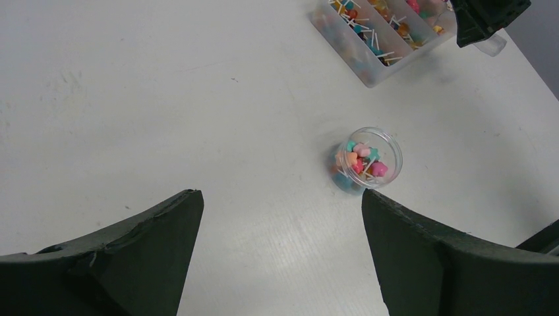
gripper pushed 40 cm where it points... still short of the little jar?
No
In which lateral direction, left or right, does the little jar sit relative to the gripper?
right
